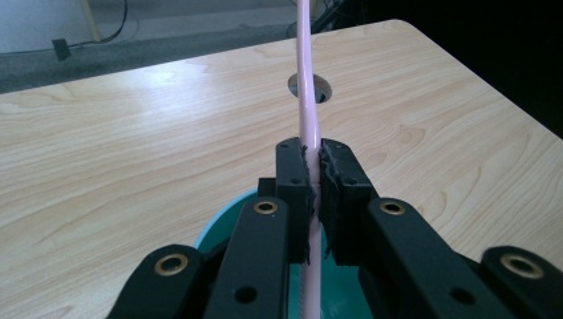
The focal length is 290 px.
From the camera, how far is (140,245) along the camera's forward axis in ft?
0.605

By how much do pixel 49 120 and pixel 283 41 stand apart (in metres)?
0.255

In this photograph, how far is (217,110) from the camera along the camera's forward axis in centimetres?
26.7

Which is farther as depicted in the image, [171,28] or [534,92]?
[171,28]

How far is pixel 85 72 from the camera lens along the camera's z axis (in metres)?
1.107

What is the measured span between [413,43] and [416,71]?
0.075 m

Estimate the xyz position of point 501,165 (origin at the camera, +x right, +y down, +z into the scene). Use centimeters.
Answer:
(23.3, 0.6, 30.4)

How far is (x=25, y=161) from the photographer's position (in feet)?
0.663

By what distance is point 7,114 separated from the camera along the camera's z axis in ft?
0.726

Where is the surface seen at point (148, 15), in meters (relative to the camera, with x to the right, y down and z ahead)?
(-0.652, -0.704, 1.395)

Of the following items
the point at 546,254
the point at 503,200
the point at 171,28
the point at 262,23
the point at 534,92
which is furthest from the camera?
the point at 262,23

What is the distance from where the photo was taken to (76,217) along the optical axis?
7.35 inches

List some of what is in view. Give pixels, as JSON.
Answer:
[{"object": "handle", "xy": [306, 100]}, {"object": "mug", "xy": [219, 222]}]

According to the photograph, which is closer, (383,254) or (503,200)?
(383,254)

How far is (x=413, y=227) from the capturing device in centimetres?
6.6

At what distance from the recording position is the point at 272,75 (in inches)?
12.37

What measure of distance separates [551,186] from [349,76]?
0.243 meters

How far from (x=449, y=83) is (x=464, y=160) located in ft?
0.451
